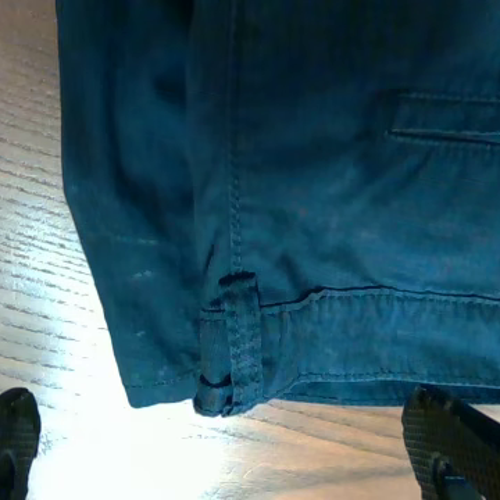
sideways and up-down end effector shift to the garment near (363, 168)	Right 5 cm, up 3 cm.
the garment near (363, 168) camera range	15 cm.
